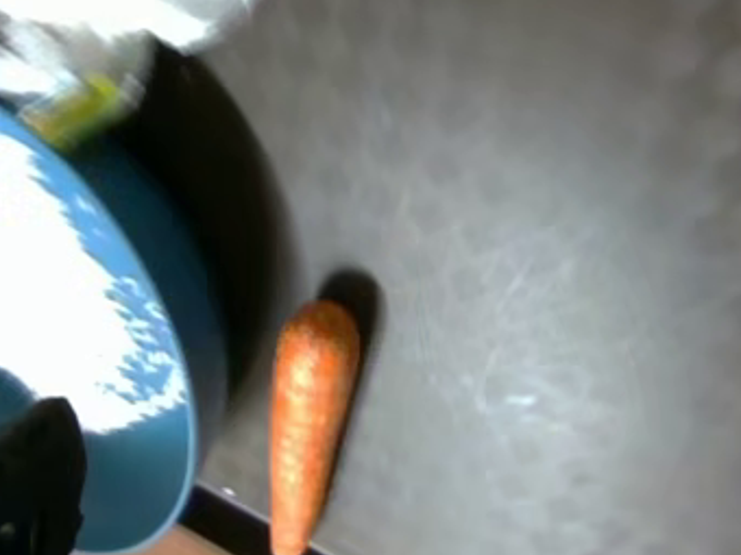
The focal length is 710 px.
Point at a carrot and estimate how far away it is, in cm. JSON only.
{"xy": [317, 351], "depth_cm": 23.1}
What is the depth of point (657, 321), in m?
0.21
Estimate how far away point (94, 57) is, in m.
0.22
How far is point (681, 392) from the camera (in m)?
0.21
